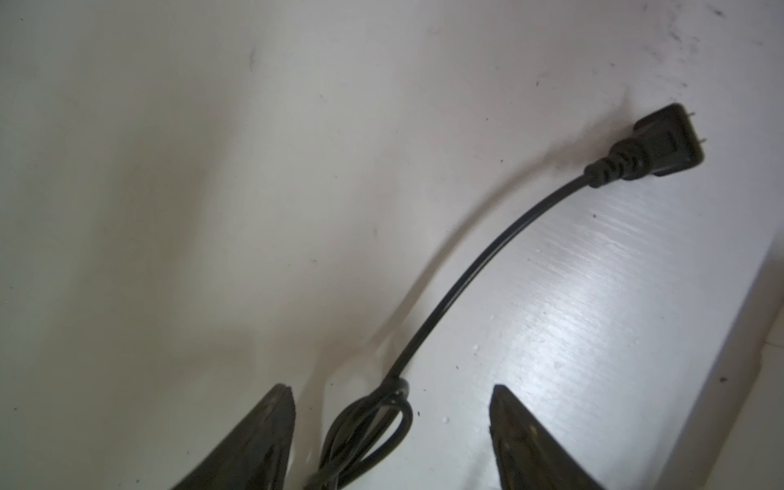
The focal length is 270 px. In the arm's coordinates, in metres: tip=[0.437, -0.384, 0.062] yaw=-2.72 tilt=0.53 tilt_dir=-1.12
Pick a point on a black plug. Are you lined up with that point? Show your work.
Black plug: at (662, 150)
Spot straight below the gripper: (391, 359)
Offset right in the image ≈ 0.118 m
Offset up in the image ≈ 0.090 m
Image right, in the arm's axes = (cos(yaw), sin(yaw)) = (cos(-2.72), sin(-2.72)) = (-0.912, -0.409)
Image up, in the arm's axes = (-sin(yaw), cos(yaw)) = (0.409, -0.912)
Move = offset right × image right + offset up × image up = 0.118 × (-0.912, -0.409) + 0.090 × (0.409, -0.912) = (-0.071, -0.130) m
Target = tip + move = (0.437, -0.384) + (-0.071, -0.130) = (0.366, -0.514) m
Distance to move = √((-0.071)² + (-0.130)²) = 0.148 m
Lined up (within 0.02 m)? 0.148 ≥ 0.02, so no
